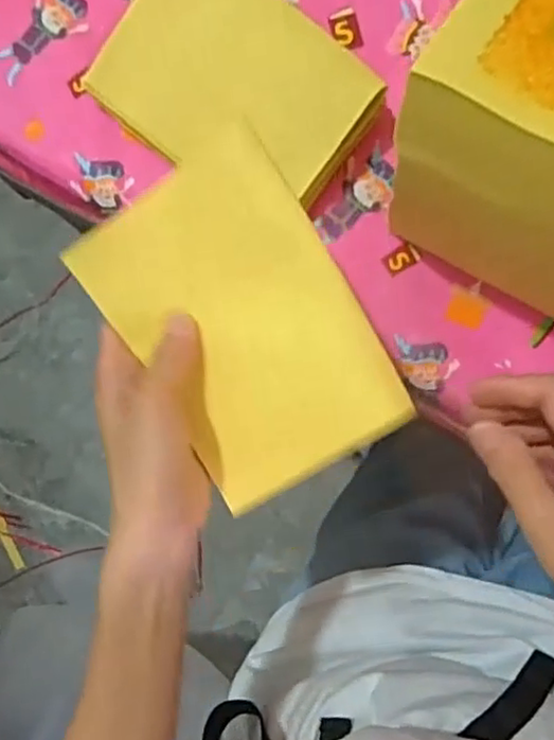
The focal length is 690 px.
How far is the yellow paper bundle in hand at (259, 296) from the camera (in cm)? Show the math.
Edge pixels: (151, 188), (335, 462)
Actual size ≈ 16.6 cm
Size in pixels = √((335 − 151)² + (462 − 188)²) = 330 px
Depth = focal length × actual size ÷ size in pixels = 690 × 16.6 ÷ 330 = 34.7 cm
